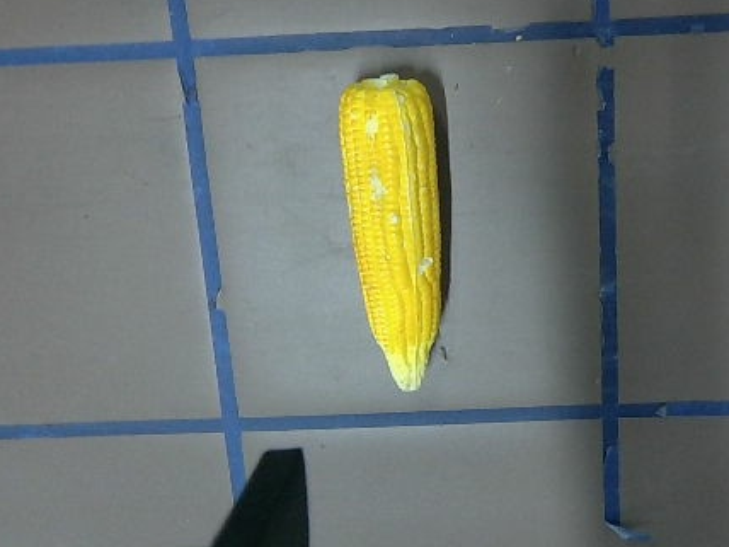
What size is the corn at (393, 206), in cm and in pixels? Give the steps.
True size: about 18.1 cm
Endpoints: (381, 78), (412, 388)
Apparent size = sqrt((412 - 381)^2 + (388 - 78)^2) = 312 px
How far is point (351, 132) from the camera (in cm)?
41.5
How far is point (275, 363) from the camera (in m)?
0.495
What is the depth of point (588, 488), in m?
0.512
